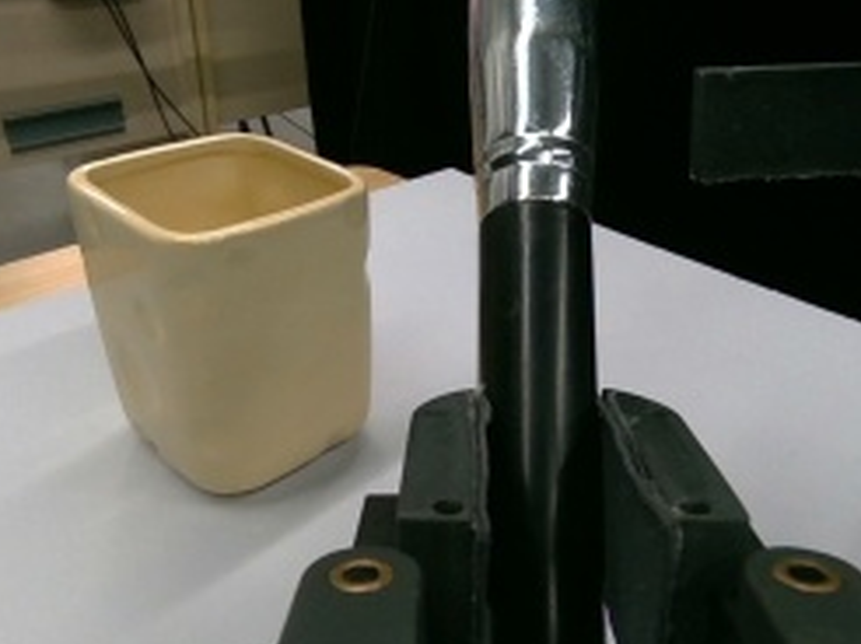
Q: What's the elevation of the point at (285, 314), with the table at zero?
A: 0.077 metres
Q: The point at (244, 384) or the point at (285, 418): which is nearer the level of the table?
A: the point at (285, 418)
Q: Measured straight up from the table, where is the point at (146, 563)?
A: 0.000 metres
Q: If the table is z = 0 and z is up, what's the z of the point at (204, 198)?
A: 0.089 metres
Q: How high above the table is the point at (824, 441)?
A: 0.000 metres
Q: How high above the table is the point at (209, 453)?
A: 0.027 metres
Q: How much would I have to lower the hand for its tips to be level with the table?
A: 0.133 metres
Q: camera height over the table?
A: 0.206 metres
